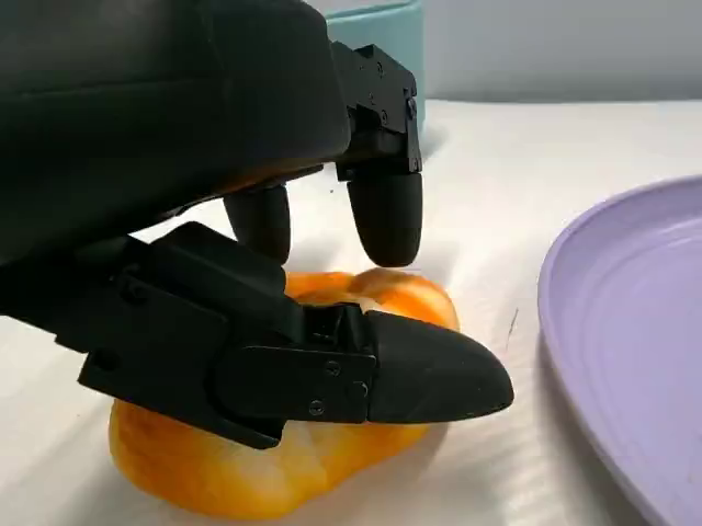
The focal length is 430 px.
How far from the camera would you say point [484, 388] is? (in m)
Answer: about 0.097m
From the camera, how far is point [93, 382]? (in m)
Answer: about 0.074m
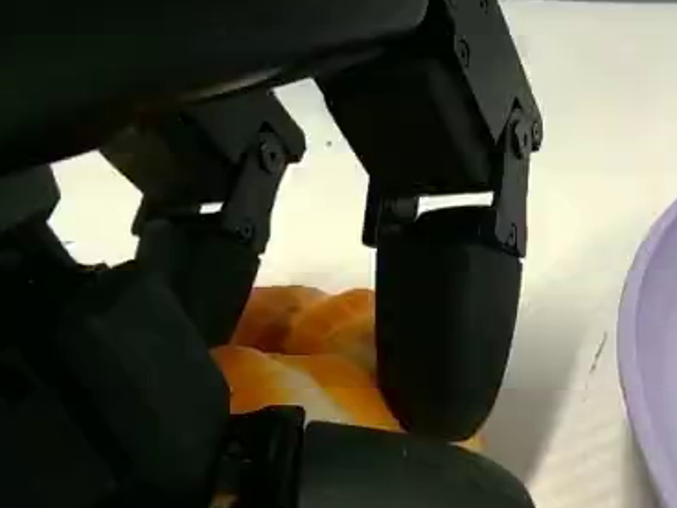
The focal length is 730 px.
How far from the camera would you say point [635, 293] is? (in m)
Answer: about 0.123m
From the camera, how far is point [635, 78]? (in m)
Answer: about 0.285m
